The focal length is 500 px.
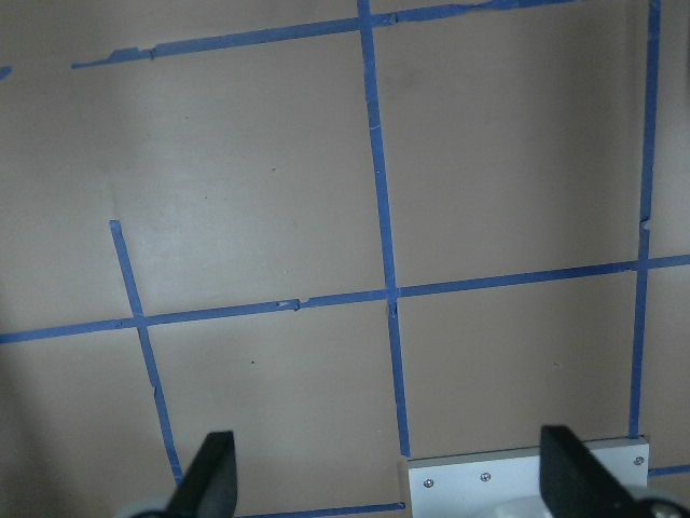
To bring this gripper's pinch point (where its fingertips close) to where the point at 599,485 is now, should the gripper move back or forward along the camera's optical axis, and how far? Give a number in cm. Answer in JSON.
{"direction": "back", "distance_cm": 4.7}

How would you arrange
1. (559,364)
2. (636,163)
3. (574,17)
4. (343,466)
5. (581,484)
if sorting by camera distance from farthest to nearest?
1. (343,466)
2. (559,364)
3. (636,163)
4. (574,17)
5. (581,484)

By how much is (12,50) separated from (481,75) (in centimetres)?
39.5

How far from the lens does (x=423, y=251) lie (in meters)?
0.468

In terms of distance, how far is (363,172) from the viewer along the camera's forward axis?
44.6cm

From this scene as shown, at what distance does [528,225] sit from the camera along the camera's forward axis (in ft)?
1.512

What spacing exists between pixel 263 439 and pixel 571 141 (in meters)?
0.421

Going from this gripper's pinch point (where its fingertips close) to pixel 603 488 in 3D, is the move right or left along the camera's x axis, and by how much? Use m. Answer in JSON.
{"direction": "right", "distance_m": 0.046}

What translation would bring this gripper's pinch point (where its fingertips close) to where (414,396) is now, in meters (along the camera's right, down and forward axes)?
(0.054, 0.085, 0.353)

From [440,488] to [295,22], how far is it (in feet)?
1.579

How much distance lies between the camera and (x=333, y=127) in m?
0.435

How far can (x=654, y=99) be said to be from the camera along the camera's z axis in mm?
429

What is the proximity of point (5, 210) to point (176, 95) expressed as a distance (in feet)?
0.638

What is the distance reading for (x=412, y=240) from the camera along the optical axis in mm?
464

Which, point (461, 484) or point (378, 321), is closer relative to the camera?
point (378, 321)

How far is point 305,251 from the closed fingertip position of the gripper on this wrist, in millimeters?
318

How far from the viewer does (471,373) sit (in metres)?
0.505

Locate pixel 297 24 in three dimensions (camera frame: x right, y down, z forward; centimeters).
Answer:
(-4.5, -19.1, 41.0)

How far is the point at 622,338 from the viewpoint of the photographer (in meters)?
0.495

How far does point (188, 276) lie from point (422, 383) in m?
0.255

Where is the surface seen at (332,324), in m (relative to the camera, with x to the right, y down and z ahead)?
(-0.018, 0.067, 0.489)

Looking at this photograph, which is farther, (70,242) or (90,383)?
(90,383)

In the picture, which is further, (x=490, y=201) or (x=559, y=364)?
(x=559, y=364)

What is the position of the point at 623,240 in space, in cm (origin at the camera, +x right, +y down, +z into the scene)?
(25.5, -1.5, 46.5)

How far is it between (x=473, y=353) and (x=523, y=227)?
0.442ft

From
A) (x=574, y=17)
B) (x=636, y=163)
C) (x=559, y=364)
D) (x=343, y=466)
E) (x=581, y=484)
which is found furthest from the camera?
(x=343, y=466)

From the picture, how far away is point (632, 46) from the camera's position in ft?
1.367
